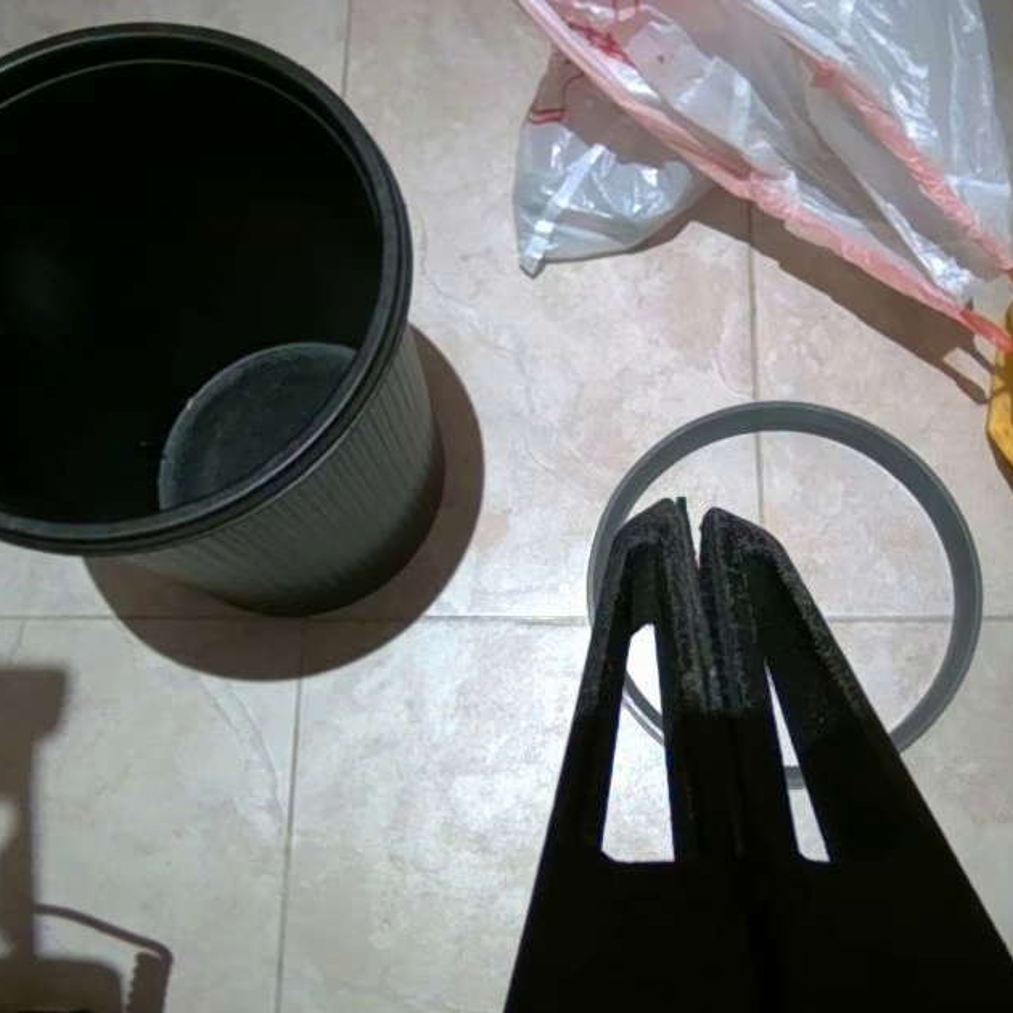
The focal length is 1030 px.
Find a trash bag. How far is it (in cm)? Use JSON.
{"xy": [812, 102], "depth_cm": 60.3}
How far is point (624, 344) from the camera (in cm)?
71.1
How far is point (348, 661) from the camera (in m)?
0.665
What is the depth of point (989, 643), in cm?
66.1
